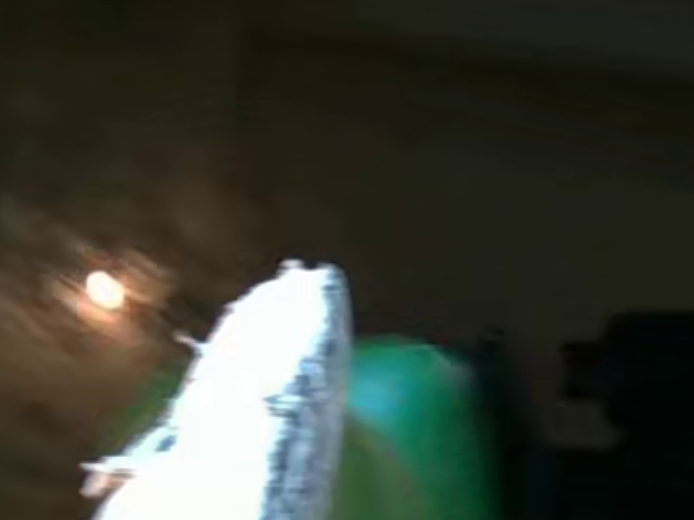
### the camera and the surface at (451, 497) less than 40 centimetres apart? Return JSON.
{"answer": true}

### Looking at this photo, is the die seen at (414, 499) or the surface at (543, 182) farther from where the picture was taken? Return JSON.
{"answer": "surface at (543, 182)"}

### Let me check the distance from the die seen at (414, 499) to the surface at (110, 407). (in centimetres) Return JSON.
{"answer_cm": 9.5}

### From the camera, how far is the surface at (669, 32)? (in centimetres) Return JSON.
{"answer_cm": 20.4}

